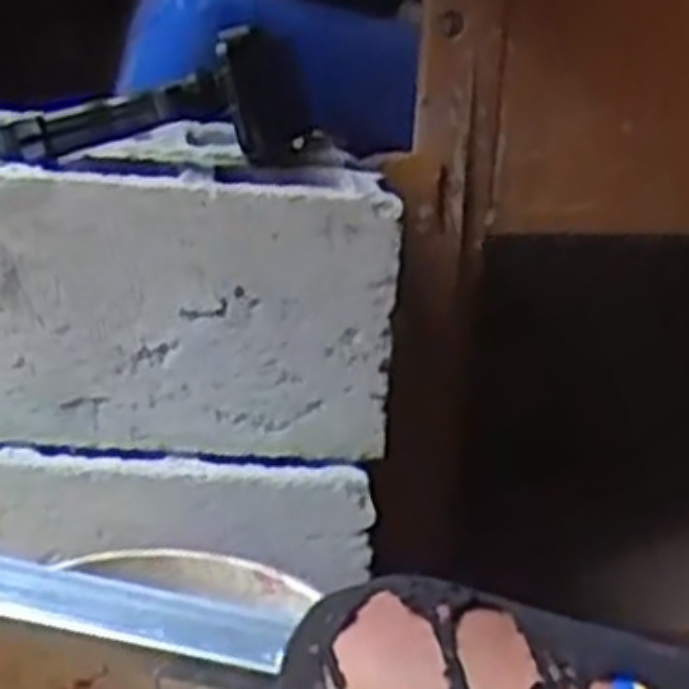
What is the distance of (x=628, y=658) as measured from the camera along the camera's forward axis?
1.559ft

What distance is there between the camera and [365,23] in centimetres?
114.0

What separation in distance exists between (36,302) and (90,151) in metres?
0.12

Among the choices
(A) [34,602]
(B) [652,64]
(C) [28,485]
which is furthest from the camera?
(B) [652,64]

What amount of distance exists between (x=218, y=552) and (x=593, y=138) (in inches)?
19.42

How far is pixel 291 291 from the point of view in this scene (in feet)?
2.89

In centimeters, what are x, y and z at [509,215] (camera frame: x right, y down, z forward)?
(14.4, -11.4, 112.1)

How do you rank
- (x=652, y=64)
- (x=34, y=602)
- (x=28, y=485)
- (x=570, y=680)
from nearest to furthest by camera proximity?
(x=570, y=680)
(x=34, y=602)
(x=28, y=485)
(x=652, y=64)

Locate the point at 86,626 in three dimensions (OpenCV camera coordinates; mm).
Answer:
(-156, 170, 781)

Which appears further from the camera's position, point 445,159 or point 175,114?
point 445,159

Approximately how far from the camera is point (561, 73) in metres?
1.09

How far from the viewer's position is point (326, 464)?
925mm

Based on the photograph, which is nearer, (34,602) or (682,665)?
(682,665)

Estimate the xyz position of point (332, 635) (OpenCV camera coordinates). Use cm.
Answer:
(-0.5, 11.2, 49.9)

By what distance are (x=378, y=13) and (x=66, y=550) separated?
559 millimetres

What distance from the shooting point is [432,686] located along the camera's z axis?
46.6 centimetres

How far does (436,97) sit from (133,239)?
1.177 feet

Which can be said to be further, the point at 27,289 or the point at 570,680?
the point at 27,289

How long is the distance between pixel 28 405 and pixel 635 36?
60.0cm

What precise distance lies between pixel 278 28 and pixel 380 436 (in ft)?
1.16

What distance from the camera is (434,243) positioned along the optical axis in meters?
1.12

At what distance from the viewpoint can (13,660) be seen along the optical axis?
0.88 meters

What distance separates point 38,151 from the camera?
861 mm
